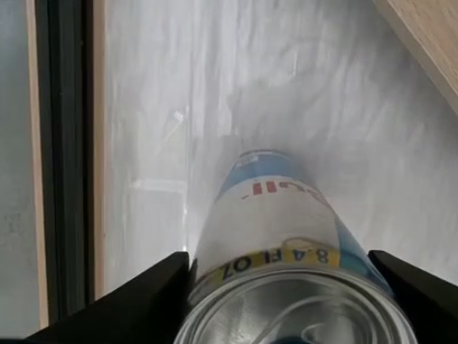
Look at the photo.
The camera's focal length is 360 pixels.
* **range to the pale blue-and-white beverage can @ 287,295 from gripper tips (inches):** 1.5
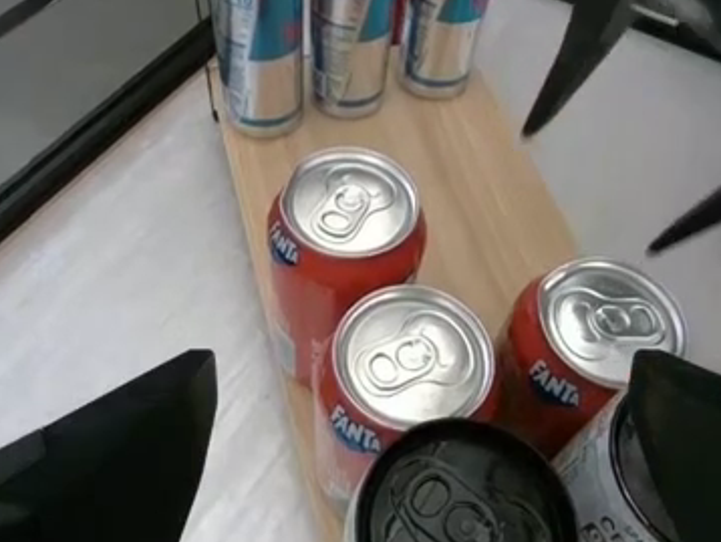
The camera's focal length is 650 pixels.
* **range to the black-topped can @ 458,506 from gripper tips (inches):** 2.5
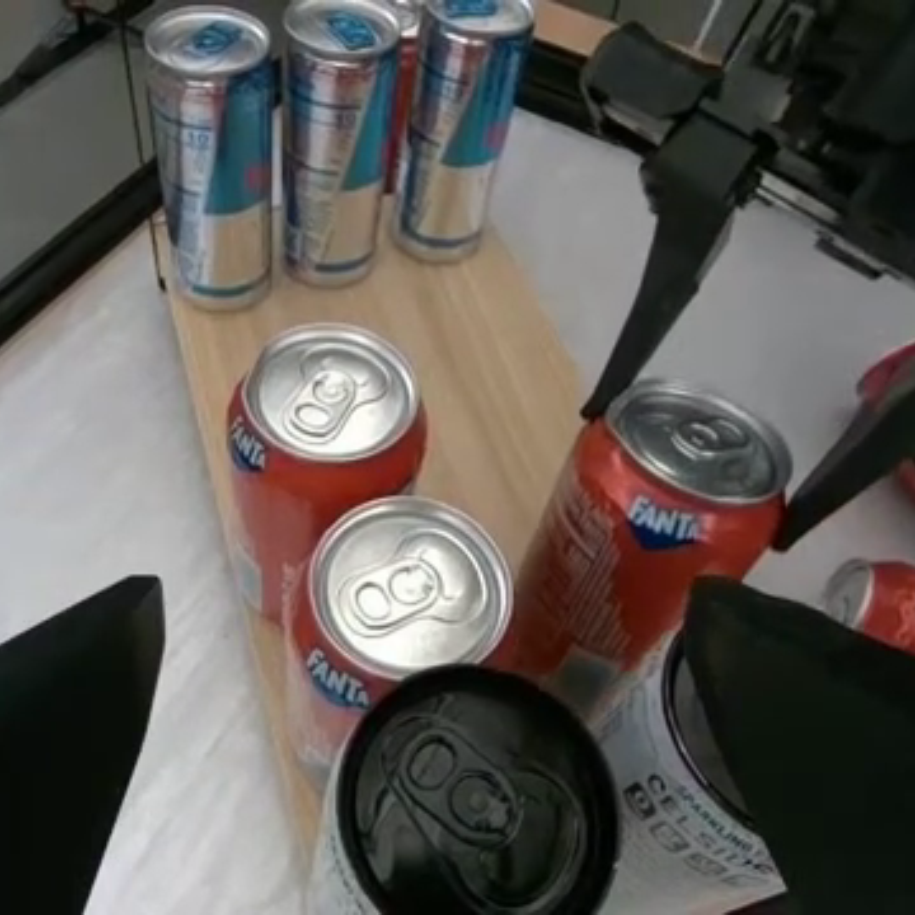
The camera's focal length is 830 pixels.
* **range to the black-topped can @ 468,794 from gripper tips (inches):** 2.6
